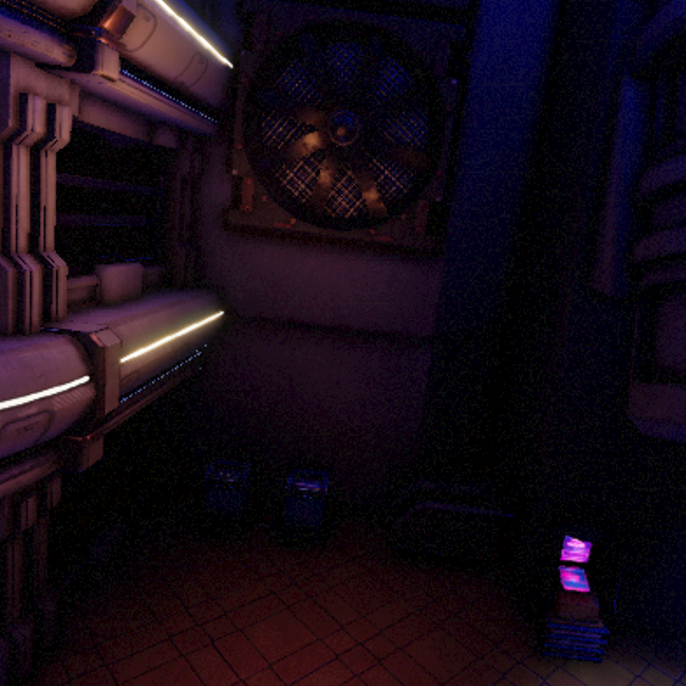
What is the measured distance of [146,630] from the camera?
352 inches

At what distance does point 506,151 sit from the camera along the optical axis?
39.2ft

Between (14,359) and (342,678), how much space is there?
606cm

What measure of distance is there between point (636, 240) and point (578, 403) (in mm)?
2841

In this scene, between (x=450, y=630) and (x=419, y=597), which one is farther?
(x=419, y=597)

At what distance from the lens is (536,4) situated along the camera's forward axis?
11.5 metres

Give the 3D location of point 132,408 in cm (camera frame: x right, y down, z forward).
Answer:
(-319, 99, 913)

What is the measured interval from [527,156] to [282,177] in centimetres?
585

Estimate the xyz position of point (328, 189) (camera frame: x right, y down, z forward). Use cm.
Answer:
(-23, -293, 1066)

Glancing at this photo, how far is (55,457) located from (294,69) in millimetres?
7698

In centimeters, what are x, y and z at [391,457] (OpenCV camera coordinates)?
(112, 249, 1232)

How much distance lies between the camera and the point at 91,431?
24.2 ft

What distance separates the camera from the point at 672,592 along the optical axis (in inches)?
369

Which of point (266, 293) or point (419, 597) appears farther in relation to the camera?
point (266, 293)

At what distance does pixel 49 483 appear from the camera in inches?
308

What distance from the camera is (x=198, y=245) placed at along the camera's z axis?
466 inches

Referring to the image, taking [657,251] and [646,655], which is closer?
[657,251]

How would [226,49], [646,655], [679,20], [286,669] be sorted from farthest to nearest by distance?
[226,49] > [646,655] > [286,669] > [679,20]

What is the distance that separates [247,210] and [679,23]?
7468 millimetres

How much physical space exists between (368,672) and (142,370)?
548 cm

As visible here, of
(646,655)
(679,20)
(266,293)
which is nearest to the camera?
(679,20)

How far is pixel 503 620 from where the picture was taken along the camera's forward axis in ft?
31.4

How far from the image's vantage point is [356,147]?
33.9 feet
